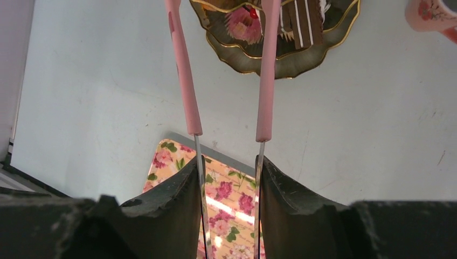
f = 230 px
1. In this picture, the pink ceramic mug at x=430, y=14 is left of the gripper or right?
Right.
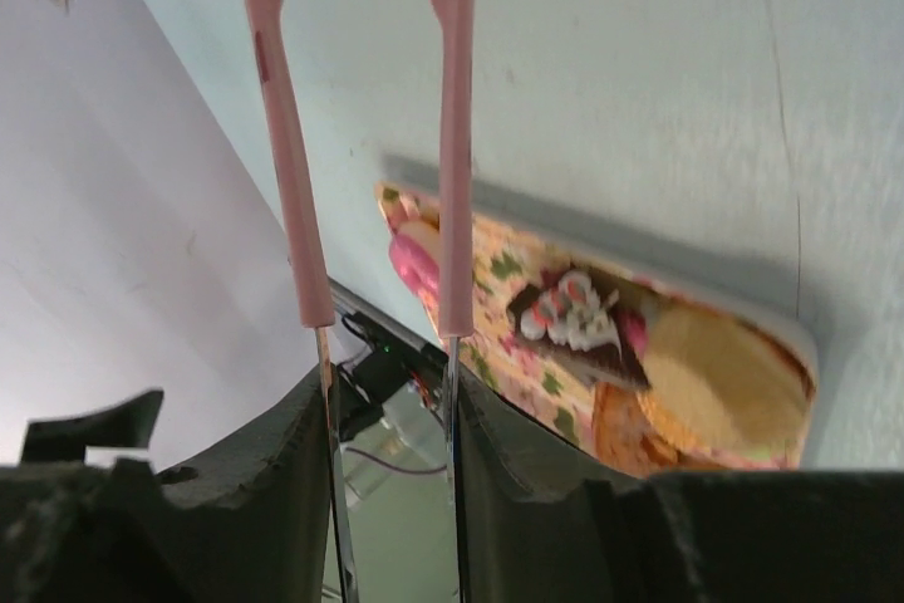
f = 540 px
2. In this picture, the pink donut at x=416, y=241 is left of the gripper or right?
Right.
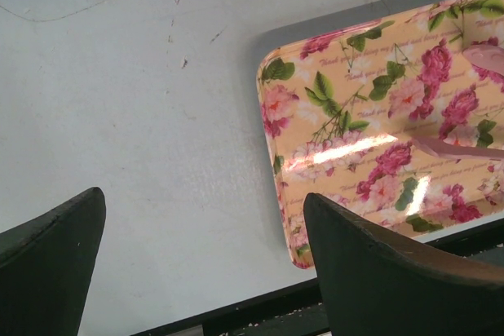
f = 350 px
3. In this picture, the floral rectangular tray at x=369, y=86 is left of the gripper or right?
Right.
